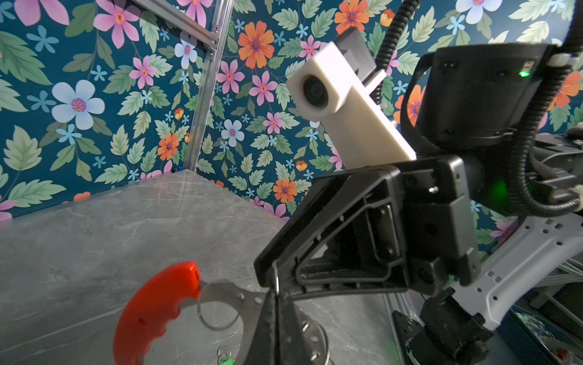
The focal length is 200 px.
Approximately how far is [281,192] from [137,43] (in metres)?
0.53

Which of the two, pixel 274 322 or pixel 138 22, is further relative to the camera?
pixel 138 22

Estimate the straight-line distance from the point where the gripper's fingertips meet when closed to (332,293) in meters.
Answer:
0.04

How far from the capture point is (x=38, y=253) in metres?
0.31

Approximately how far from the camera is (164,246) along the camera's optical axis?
40.9 cm

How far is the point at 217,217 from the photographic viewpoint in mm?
554

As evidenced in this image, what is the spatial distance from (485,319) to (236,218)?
53.2cm

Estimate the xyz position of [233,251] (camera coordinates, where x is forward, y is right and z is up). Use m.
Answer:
(0.470, -0.107, -0.143)

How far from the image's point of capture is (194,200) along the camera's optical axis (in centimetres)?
58.0

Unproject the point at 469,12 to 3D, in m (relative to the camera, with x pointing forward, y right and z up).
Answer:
(0.485, 0.452, 0.384)

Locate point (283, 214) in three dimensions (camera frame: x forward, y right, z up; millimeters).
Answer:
(751, 13, -102)

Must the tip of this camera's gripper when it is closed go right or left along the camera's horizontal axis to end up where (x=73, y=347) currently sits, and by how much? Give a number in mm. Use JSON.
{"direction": "left", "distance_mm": 243}

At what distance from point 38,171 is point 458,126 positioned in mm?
606

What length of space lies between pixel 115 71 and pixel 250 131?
1.223 feet

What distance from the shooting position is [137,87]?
1.582 ft

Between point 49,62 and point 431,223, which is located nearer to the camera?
point 431,223

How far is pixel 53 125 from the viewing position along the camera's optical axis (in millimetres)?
365

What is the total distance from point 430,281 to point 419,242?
0.75 inches

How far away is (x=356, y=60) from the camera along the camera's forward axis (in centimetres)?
12.1

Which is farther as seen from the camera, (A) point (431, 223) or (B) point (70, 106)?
(B) point (70, 106)

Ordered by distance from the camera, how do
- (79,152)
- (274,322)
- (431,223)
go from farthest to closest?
(79,152)
(431,223)
(274,322)

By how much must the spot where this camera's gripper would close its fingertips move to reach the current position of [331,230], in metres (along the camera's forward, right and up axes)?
(0.017, 0.029, 0.028)

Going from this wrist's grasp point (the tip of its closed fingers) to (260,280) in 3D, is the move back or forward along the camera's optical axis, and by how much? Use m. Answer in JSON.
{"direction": "forward", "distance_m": 0.019}

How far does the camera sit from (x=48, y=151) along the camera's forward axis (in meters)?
0.37

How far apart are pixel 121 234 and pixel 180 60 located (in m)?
0.45

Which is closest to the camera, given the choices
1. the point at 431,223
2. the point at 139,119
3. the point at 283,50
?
the point at 431,223

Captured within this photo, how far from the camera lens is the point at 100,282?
310 millimetres
